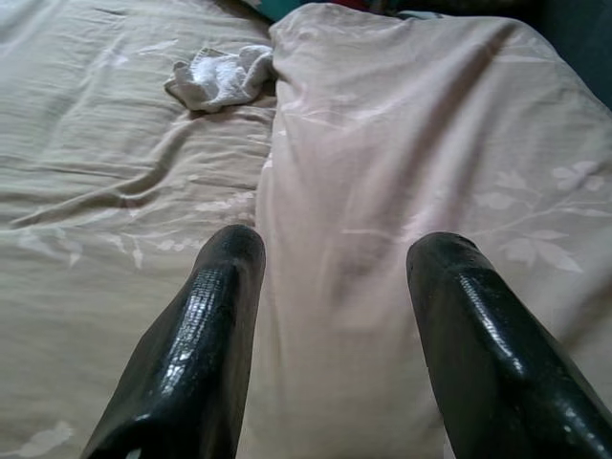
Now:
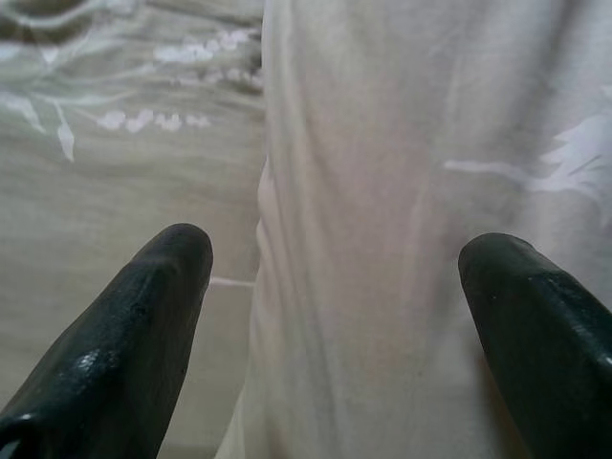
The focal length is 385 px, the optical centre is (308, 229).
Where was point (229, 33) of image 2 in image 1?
[242, 194]
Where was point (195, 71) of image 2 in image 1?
[219, 215]
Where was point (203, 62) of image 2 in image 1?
[224, 210]
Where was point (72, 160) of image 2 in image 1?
[139, 268]
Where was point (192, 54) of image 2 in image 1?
[218, 206]
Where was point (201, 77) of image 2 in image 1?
[222, 218]
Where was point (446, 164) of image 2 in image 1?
[343, 231]
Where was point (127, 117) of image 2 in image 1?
[175, 243]
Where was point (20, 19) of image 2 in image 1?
[121, 195]
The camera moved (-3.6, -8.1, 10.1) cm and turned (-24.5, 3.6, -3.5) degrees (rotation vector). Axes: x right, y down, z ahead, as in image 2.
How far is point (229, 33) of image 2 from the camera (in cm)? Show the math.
Same point in image 1: (242, 194)
Lens distortion: small
Without the rotation = (242, 194) rotated by (24.5, -3.6, 3.5) degrees = (213, 2)
Parallax in y = 2 − 33 = -31 px
Pixels from centre = 2 − 229 = -227 px
Depth = (focal length × move down − pixels from centre × move ahead) ÷ parallax = (385 × (-8.1) − (-227) × 10.1) ÷ (-31) = (-3118.5 − (-2292.7)) ÷ (-31) = -825.8 ÷ (-31) = 26.6 cm
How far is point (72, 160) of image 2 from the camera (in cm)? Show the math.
Same point in image 1: (139, 268)
Lens distortion: small
Without the rotation = (139, 268) rotated by (24.5, -3.6, 3.5) degrees = (101, 85)
Parallax in y = 85 − 160 = -75 px
Pixels from centre = 85 − 229 = -144 px
Depth = (focal length × move down − pixels from centre × move ahead) ÷ parallax = (385 × (-8.1) − (-144) × 10.1) ÷ (-75) = (-3118.5 − (-1454.4)) ÷ (-75) = -1664.1 ÷ (-75) = 22.2 cm
